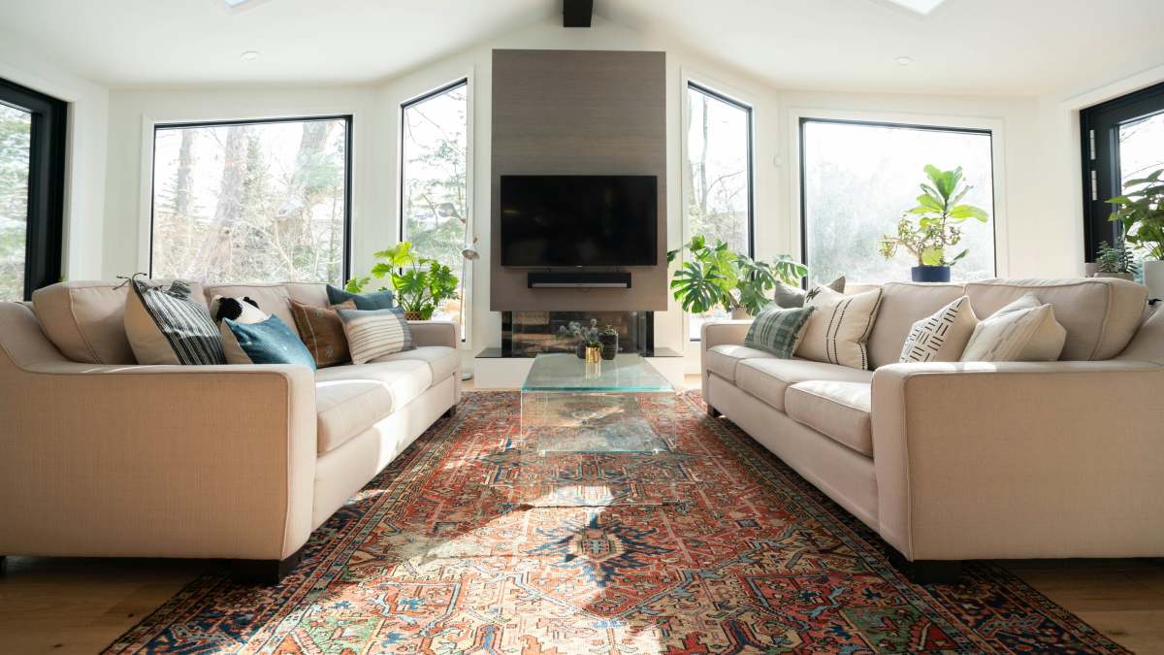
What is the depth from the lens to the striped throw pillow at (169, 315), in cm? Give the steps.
Opposite edges: (124, 326), (217, 326)
Actual size across the view ~ 27.4 cm
Size in pixels = 217 - 124 = 93 px
Focal length ~ 600 px
Depth = focal length * actual size / size in pixels = 600 * 27.4 / 93 = 176.8 cm
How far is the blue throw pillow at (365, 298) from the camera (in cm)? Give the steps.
Opposite edges: (327, 296), (395, 301)
Actual size across the view ~ 38.9 cm
Size in pixels = sqrt((395 - 327)**2 + (301 - 296)**2) = 68 px
Depth = focal length * actual size / size in pixels = 600 * 38.9 / 68 = 343.2 cm
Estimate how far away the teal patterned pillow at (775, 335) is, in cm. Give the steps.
Opposite edges: (745, 345), (814, 307)
Actual size across the view ~ 42.5 cm
Size in pixels = sqrt((814 - 745)**2 + (345 - 307)**2) = 79 px
Depth = focal length * actual size / size in pixels = 600 * 42.5 / 79 = 322.8 cm
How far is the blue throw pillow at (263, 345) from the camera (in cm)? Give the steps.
Opposite edges: (223, 344), (311, 352)
Actual size across the view ~ 30.4 cm
Size in pixels = sqrt((311 - 223)**2 + (352 - 344)**2) = 88 px
Depth = focal length * actual size / size in pixels = 600 * 30.4 / 88 = 207.3 cm
